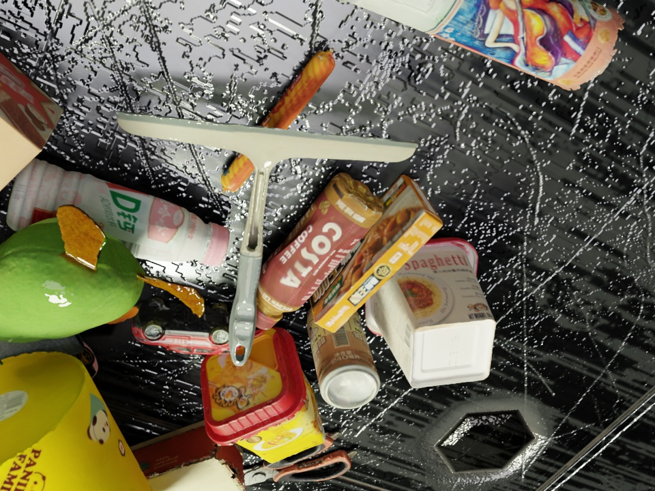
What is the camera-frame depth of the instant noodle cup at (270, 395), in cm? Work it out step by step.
Edges: (256, 337), (301, 452)
Physical span parallel to the image plane ≈ 13.6 cm
Span in pixels = √((301 - 256)² + (452 - 337)²) = 123 px
Focal length ≈ 630 px
Depth = focal length × physical span / span in pixels = 630 × 13.6 / 123 = 69.7 cm
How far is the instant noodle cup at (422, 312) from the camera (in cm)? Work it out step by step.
Edges: (431, 239), (430, 386)
Physical span parallel to the image plane ≈ 14.5 cm
Span in pixels = √((431 - 430)² + (386 - 239)²) = 147 px
Depth = focal length × physical span / span in pixels = 630 × 14.5 / 147 = 62.1 cm
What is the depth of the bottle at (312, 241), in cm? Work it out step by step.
Edges: (369, 189), (256, 325)
Physical span parallel to the image plane ≈ 17.4 cm
Span in pixels = √((369 - 256)² + (325 - 189)²) = 177 px
Depth = focal length × physical span / span in pixels = 630 × 17.4 / 177 = 61.9 cm
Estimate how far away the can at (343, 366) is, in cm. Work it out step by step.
Edges: (311, 312), (332, 406)
Physical span parallel to the image plane ≈ 9.9 cm
Span in pixels = √((332 - 311)² + (406 - 312)²) = 96 px
Depth = focal length × physical span / span in pixels = 630 × 9.9 / 96 = 65.0 cm
